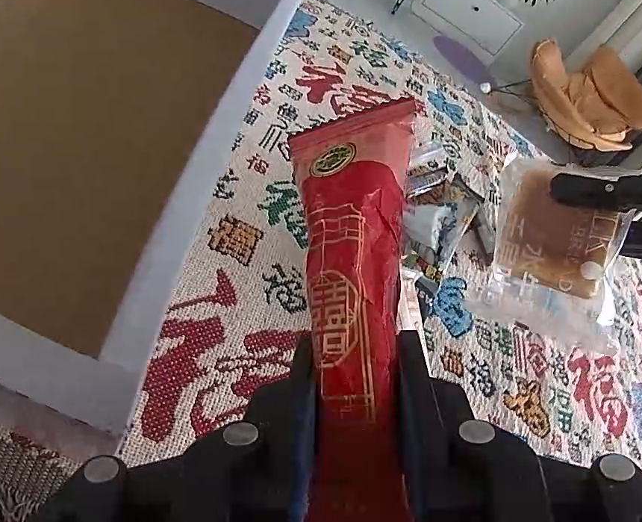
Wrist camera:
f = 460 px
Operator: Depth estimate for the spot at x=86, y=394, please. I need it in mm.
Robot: 120 mm
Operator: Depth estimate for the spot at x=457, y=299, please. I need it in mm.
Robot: 396 mm
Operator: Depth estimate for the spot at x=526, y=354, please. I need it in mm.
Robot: 403 mm
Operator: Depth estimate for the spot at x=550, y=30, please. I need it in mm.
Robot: 2531 mm
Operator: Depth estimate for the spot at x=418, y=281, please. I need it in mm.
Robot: 361 mm
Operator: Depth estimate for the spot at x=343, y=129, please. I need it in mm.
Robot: 133 mm
